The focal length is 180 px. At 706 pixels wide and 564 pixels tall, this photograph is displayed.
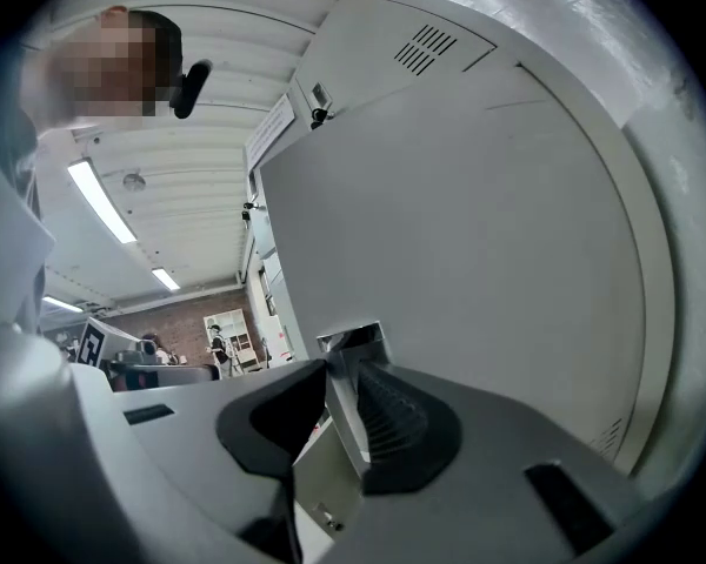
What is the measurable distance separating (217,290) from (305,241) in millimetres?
5237

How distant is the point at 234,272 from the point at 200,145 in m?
3.81

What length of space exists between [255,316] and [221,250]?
1895 millimetres

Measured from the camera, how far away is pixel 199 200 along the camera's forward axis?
1.62 metres

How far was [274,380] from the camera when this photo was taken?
2.93 inches

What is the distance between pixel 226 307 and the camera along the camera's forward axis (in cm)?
407.1

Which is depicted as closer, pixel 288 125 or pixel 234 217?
pixel 288 125

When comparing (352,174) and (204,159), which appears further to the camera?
(204,159)

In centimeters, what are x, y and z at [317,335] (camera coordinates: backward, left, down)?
(-11.5, 2.4, 3.6)

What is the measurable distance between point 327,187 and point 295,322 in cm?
51.5

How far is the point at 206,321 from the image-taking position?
3675 mm

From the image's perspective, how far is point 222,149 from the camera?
1.20 metres

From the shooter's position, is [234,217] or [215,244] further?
[215,244]

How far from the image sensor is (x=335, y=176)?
111mm

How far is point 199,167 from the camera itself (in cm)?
122.1

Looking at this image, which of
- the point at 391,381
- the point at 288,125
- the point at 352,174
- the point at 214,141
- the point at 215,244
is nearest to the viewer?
the point at 391,381

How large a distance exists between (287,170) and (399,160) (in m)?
0.08

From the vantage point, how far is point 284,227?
11.9cm

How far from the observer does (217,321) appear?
3816mm

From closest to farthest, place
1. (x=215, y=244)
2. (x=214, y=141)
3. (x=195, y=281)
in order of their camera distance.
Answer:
(x=214, y=141) < (x=215, y=244) < (x=195, y=281)

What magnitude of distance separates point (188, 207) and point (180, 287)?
10.239 ft

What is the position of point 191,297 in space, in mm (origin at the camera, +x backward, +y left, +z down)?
(-3609, 4172, 464)

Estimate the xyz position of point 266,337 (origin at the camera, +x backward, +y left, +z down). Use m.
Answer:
(-1.846, 0.972, 0.642)
